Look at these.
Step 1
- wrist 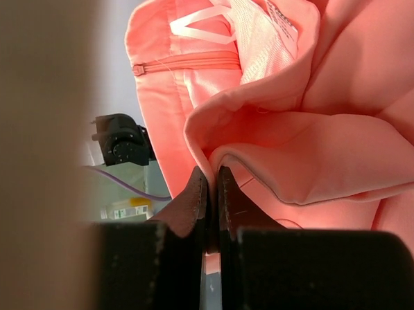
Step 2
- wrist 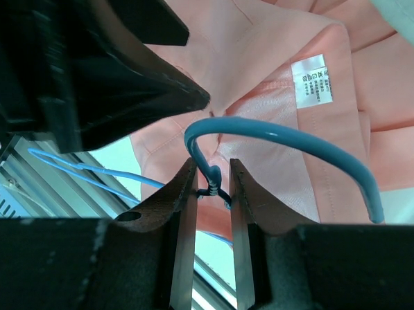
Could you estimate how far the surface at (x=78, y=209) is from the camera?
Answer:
34.7 cm
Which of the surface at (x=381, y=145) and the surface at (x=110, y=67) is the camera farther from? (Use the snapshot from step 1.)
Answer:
the surface at (x=110, y=67)
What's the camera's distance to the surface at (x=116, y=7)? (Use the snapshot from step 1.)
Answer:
58.8 cm
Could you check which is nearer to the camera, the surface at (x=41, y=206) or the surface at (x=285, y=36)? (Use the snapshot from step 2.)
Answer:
the surface at (x=285, y=36)
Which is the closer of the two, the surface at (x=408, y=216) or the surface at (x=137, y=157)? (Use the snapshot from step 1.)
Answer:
the surface at (x=408, y=216)
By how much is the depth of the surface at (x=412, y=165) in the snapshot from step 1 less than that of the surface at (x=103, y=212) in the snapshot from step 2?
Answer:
20.6 cm
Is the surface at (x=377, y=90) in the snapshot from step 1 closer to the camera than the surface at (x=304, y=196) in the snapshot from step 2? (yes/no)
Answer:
yes
